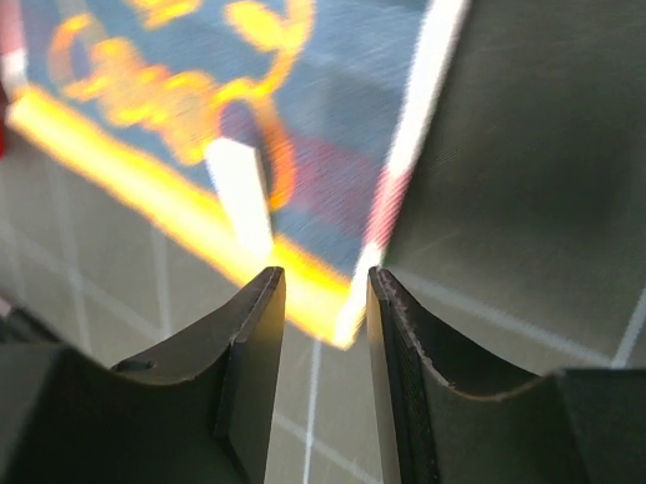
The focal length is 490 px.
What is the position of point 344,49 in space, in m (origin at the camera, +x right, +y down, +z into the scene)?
(0.007, -0.061, 0.152)

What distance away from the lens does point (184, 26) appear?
0.19 metres

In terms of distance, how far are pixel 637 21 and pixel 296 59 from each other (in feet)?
0.33

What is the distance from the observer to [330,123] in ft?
0.55

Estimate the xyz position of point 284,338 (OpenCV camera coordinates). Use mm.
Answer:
(-17, 44, 225)

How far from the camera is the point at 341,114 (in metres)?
0.16

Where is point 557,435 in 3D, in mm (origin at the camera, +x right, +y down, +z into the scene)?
(17, 14, 36)

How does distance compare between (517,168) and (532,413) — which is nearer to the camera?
(532,413)

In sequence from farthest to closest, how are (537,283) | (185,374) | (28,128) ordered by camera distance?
(28,128)
(537,283)
(185,374)

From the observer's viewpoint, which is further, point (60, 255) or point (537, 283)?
point (60, 255)

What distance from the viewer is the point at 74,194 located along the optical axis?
0.998 feet

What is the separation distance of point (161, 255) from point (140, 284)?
38 millimetres

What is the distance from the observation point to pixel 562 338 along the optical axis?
144 millimetres

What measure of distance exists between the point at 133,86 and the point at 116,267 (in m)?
0.12

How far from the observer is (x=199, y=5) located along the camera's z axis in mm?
183

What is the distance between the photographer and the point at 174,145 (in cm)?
22.1

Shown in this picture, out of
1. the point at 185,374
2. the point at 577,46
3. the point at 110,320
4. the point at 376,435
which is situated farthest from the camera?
the point at 110,320

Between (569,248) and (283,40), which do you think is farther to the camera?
(283,40)

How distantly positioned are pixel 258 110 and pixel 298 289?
7.3cm

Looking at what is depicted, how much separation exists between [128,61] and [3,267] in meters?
0.31

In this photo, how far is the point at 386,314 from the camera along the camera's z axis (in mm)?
112

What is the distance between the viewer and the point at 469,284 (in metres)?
0.16

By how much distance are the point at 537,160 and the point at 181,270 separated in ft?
0.62
